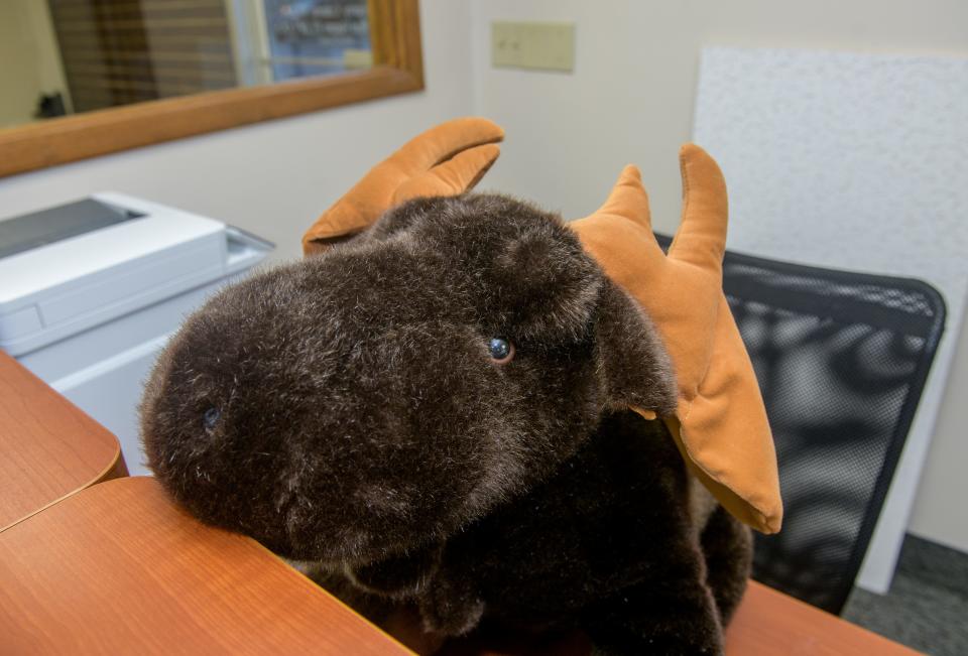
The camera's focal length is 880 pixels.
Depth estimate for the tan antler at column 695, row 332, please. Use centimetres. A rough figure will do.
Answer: 82 centimetres
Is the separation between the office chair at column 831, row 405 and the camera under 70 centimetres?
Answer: No
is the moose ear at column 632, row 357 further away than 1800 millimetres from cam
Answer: No
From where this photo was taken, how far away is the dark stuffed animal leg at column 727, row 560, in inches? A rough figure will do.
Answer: 40 inches
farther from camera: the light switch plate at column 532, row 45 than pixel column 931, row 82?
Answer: Yes
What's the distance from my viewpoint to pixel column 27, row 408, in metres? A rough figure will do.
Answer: 0.89 metres
